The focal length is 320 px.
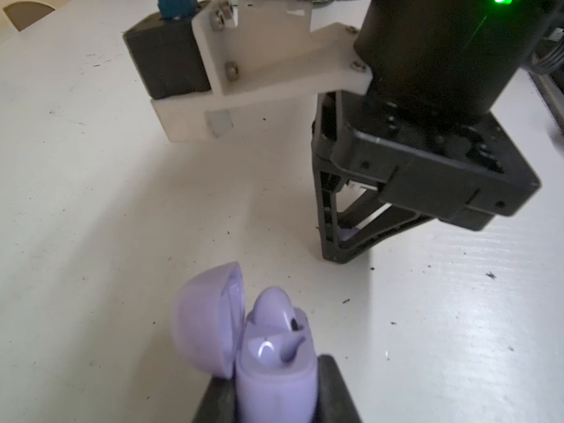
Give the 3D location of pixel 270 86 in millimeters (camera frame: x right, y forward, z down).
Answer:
(-4, 116, -43)

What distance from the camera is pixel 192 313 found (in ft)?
0.289

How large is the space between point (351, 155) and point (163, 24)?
81 millimetres

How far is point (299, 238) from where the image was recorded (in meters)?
0.213

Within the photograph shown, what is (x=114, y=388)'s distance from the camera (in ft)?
0.550

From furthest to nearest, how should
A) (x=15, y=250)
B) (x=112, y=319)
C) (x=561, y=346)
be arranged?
(x=15, y=250), (x=112, y=319), (x=561, y=346)

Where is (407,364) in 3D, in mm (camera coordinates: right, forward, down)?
(61, 163, 69)

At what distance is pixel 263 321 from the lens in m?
0.096

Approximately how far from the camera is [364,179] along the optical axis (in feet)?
0.353

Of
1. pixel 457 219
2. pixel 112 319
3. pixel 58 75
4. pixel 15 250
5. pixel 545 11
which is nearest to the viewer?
pixel 545 11

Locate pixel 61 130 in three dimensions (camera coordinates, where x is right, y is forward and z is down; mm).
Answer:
(-220, 315, -76)

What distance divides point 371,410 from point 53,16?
71.3 centimetres

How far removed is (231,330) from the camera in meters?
0.088

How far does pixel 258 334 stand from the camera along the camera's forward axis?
0.090 m

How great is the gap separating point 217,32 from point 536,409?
0.657 feet

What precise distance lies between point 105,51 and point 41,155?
20.6 centimetres

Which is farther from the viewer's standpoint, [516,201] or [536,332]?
[536,332]

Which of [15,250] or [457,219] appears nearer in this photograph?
[457,219]

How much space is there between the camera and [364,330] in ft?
0.572

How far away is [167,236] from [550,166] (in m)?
0.276

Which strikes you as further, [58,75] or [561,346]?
[58,75]

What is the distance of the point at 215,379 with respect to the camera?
0.084m

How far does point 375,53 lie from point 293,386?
0.100 metres
